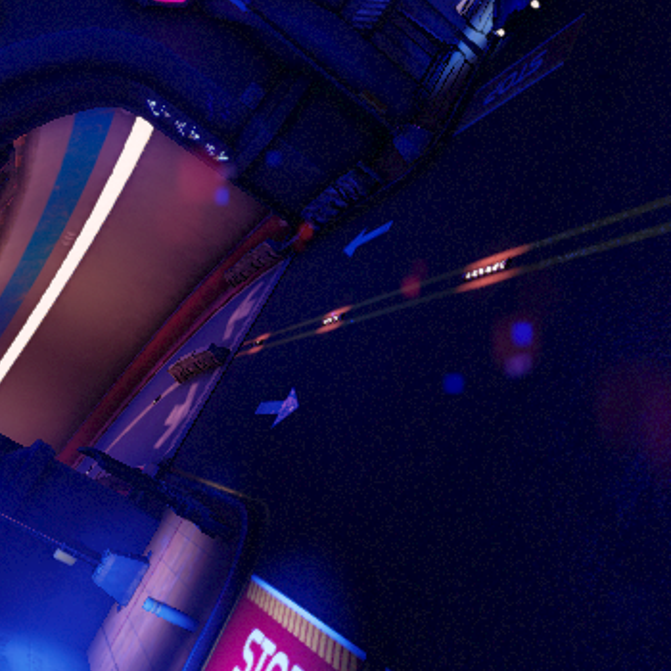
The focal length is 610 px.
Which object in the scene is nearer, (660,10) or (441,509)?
(441,509)

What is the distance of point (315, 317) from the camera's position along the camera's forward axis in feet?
57.9

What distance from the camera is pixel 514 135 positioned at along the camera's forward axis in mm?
12834

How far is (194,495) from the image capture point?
16.4 m

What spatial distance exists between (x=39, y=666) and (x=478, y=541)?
38.0 feet

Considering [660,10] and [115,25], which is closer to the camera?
[660,10]

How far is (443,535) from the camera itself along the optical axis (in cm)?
785

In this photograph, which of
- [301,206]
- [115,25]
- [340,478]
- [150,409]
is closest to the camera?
[340,478]

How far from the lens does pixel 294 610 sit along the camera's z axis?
32.4 ft

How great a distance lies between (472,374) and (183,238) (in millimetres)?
27048

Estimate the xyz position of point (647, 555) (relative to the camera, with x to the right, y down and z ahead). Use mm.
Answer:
(2661, 1823, 5455)

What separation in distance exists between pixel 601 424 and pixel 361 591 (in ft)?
13.2

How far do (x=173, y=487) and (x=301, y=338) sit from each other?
5.05 metres

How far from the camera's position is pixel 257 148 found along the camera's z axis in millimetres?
21687

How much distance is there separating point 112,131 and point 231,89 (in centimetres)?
877

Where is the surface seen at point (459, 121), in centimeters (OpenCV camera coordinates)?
(354, -615, 1673)

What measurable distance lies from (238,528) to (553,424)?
7841mm

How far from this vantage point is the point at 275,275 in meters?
26.3

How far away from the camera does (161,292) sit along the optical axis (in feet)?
125

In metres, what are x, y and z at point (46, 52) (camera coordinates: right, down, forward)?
(-9.51, -9.39, 19.40)

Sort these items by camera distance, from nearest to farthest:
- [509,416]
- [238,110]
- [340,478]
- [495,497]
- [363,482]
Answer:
[495,497] → [509,416] → [363,482] → [340,478] → [238,110]

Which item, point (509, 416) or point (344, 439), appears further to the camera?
point (344, 439)

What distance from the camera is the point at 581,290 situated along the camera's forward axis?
806 cm
